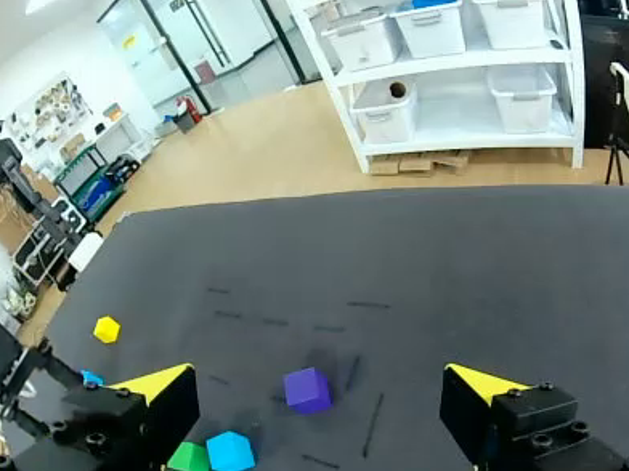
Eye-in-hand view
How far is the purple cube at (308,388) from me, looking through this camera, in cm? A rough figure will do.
The depth is 26cm.
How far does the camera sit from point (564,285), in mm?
Maybe 249mm.
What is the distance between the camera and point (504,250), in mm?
Somewhere near 305mm.
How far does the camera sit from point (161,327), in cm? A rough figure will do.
Point (161,327) sits about 44cm away.
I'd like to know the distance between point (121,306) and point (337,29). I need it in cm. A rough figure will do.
Around 134cm.
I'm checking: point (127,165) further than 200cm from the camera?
yes
